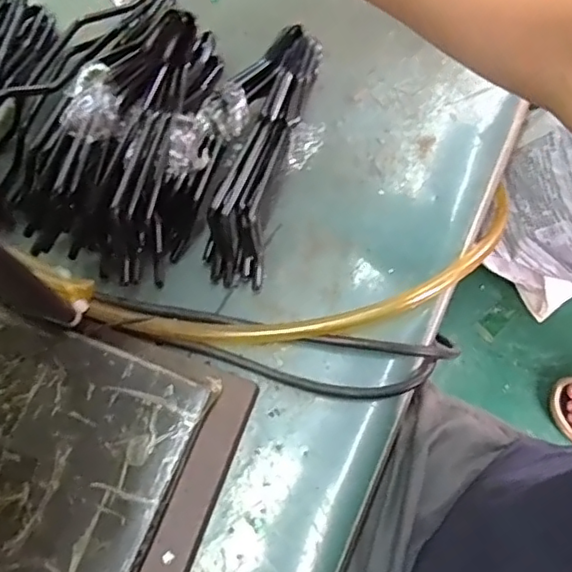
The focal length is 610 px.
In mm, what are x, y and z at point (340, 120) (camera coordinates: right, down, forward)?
(47, -141, 518)

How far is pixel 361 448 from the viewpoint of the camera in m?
0.44

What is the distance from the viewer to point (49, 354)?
1.431ft

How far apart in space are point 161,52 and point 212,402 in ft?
0.85

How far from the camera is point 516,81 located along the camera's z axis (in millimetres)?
330

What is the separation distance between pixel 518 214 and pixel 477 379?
1.149 feet

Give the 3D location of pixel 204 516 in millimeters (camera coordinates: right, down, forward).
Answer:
(-56, 160, 421)

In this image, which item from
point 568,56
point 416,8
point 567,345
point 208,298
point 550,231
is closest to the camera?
point 568,56

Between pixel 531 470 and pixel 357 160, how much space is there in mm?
294

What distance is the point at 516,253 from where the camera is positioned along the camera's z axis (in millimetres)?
1044

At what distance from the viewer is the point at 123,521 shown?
15.66 inches

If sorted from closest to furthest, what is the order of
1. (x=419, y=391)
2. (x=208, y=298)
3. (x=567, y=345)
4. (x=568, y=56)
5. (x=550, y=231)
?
(x=568, y=56) < (x=208, y=298) < (x=419, y=391) < (x=550, y=231) < (x=567, y=345)

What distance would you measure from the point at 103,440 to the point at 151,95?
9.79 inches

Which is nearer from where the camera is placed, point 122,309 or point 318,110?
point 122,309

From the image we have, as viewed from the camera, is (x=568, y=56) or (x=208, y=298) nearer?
(x=568, y=56)

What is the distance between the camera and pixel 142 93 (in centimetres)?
45.2

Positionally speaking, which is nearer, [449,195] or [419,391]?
[449,195]

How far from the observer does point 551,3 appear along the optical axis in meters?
0.29

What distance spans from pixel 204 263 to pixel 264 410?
126mm

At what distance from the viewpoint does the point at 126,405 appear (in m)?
0.42

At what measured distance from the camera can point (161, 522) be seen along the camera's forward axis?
1.328ft

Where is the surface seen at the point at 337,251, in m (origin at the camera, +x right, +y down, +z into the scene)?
(0.042, -0.028, 0.491)

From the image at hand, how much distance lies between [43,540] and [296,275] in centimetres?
25.6
